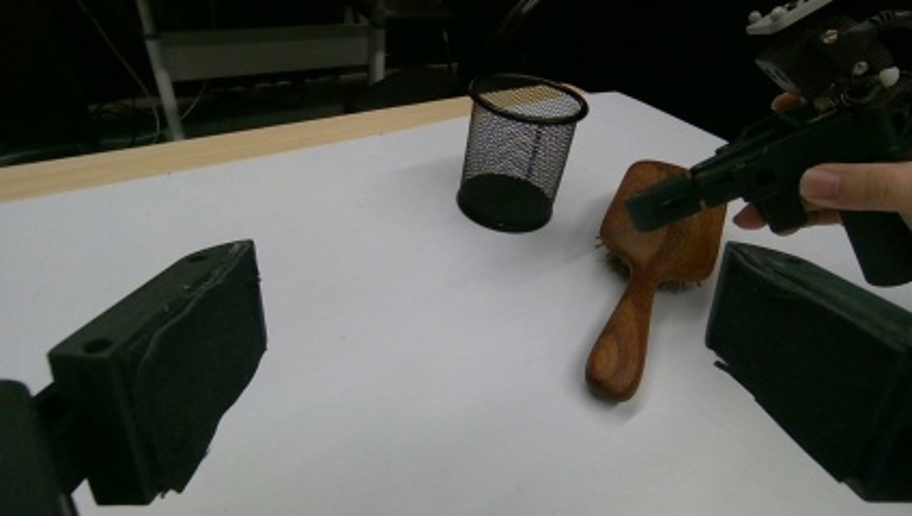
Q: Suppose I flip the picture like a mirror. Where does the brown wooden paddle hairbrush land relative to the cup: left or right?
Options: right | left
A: left
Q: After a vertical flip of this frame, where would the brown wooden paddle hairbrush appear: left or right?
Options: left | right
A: right
